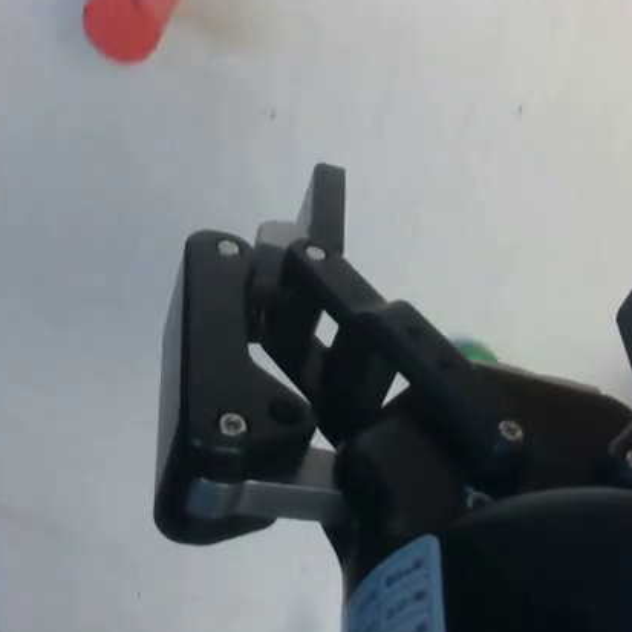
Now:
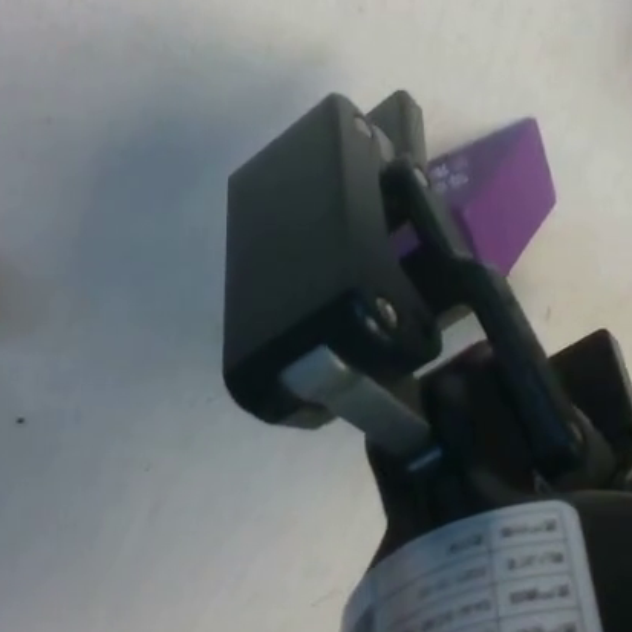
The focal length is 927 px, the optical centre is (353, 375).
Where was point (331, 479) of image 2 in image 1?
[483, 154]
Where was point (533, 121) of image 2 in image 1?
out of view
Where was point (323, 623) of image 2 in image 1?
[492, 285]
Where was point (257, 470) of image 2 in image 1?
[428, 148]
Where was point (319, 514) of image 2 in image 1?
[478, 186]
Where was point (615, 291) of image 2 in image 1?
out of view
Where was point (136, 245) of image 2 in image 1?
out of view
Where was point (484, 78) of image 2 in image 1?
out of view
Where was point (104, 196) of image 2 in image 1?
out of view
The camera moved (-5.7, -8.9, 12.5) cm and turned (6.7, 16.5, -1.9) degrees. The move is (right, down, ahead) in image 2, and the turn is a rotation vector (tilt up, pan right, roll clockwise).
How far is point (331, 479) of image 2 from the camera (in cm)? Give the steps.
Same point in image 1: (483, 154)
Lens distortion: small
Corrected for the turn = (483, 154) rotated by (-6.7, -16.5, 1.9) degrees = (219, 266)
Parallax in y = 266 - 479 = -213 px
Pixels from centre = 266 - 375 = -109 px
Depth = (focal length * move down - pixels from centre * move ahead) / parallax = (927 * (-8.9) - (-109) * 12.5) / (-213) = (-8250.3 - (-1362.5)) / (-213) = -6887.8 / (-213) = 32.3 cm
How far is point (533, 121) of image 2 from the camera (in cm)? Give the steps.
Same point in image 1: out of view, so can't triangulate
Depth: about 25.8 cm
